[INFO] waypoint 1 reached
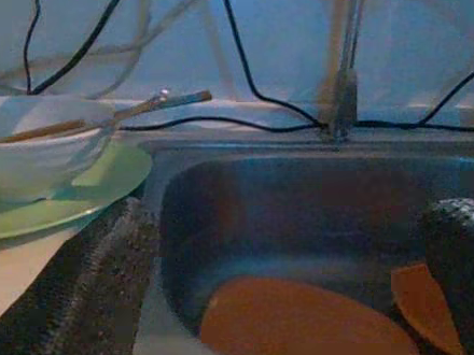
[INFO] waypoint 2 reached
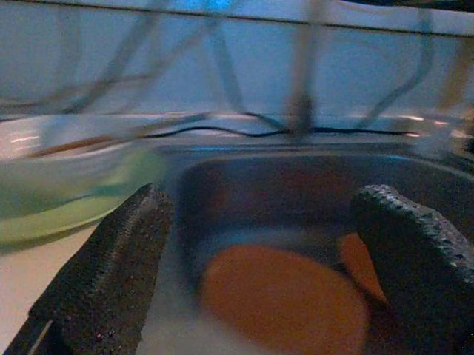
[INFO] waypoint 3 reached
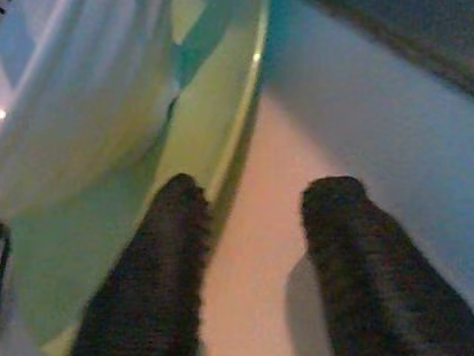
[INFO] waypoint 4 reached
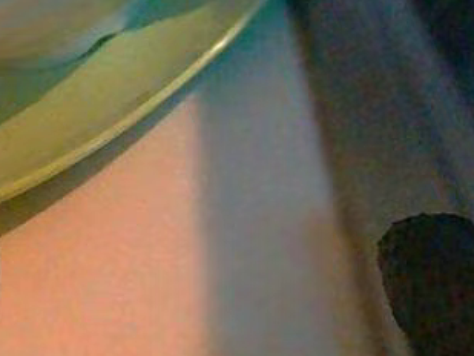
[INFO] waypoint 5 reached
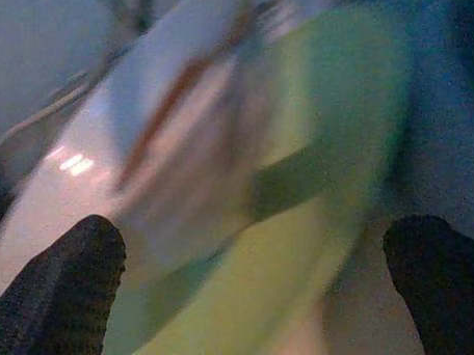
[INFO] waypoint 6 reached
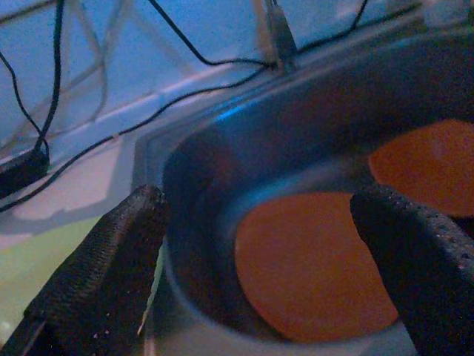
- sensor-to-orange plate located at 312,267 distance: 362 mm
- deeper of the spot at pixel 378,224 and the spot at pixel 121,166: the spot at pixel 121,166
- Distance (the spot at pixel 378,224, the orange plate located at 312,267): 293 mm
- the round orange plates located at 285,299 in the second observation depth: 420 mm
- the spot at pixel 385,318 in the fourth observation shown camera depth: 116 mm
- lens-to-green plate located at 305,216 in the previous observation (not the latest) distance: 147 mm
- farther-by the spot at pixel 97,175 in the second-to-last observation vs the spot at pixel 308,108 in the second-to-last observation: 41 mm
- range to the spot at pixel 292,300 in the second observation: 420 mm
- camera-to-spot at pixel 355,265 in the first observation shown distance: 577 mm
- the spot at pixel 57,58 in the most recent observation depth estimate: 373 mm
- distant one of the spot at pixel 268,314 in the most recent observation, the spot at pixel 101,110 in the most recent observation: the spot at pixel 101,110 in the most recent observation
